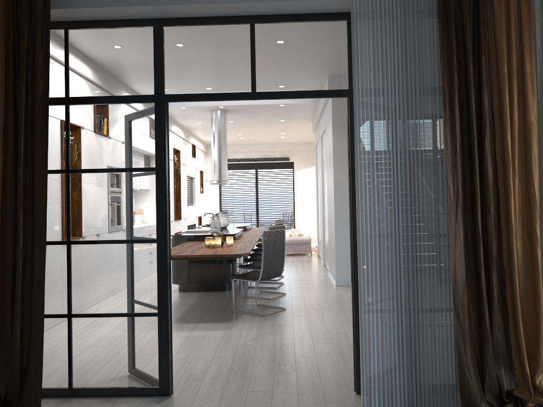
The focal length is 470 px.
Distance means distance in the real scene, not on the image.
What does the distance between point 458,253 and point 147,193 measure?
2.13 metres

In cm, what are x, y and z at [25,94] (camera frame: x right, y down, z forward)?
(-160, -63, 306)

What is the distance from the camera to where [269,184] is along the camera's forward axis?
16.1 meters

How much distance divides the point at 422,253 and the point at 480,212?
44 centimetres

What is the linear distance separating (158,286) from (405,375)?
1.77 metres

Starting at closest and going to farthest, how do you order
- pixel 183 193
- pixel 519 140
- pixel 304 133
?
pixel 519 140, pixel 183 193, pixel 304 133

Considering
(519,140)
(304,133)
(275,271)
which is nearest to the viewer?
(519,140)

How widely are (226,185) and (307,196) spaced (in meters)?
2.82

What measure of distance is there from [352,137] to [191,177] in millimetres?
10819

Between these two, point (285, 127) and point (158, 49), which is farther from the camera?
point (285, 127)

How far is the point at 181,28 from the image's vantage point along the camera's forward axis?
3.39 metres

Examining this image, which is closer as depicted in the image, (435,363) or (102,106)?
(435,363)

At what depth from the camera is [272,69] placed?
133 inches

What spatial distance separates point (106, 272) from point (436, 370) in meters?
2.34

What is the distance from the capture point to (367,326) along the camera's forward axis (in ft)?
9.96

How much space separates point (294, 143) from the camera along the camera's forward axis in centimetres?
1586

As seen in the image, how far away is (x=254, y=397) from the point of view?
10.7ft

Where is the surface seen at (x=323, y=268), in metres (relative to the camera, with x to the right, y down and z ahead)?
(1.04, 1.55, 9.37)

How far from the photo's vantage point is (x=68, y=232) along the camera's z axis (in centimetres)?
338

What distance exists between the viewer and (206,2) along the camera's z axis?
10.4 feet

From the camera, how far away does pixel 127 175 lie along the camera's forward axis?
3378 millimetres

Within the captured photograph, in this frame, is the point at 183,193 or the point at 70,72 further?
the point at 183,193

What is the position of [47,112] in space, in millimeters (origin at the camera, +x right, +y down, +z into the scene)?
(-1434, -508, 3017)
